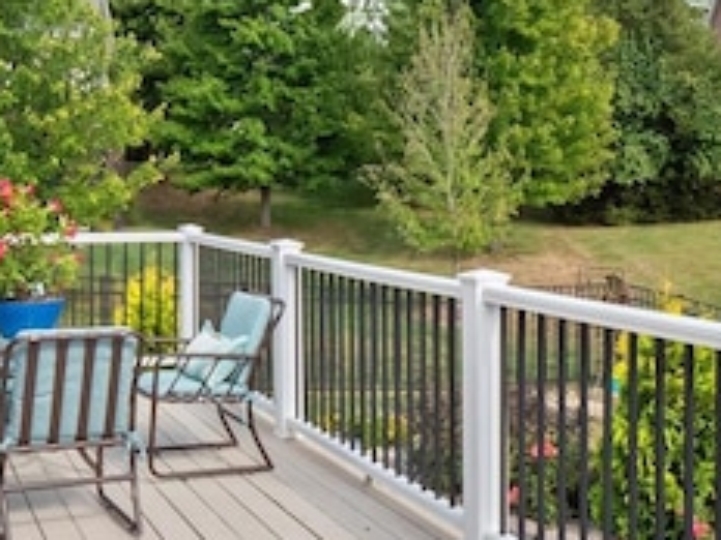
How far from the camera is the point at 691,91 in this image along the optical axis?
81.8ft

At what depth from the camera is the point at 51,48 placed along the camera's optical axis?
515 inches

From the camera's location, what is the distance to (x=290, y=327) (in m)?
5.73

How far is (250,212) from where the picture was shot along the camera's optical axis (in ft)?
82.9

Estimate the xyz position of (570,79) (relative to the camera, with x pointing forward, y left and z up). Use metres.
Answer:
(21.65, -3.85, 3.56)

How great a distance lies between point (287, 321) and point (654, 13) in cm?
2260

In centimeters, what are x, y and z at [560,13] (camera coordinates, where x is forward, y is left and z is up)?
(2135, -365, 472)

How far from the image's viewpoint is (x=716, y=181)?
2525 centimetres

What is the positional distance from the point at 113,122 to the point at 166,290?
622cm

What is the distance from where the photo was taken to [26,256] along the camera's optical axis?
580 cm

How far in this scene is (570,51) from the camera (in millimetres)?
21591

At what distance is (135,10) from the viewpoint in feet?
78.1

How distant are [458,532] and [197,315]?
3.46 meters

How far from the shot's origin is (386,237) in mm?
22796

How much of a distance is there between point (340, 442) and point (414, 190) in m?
14.4

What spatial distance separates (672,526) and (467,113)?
13.5 m

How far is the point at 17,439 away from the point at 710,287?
17.2 m

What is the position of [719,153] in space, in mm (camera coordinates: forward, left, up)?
(25002, -7513, 2496)
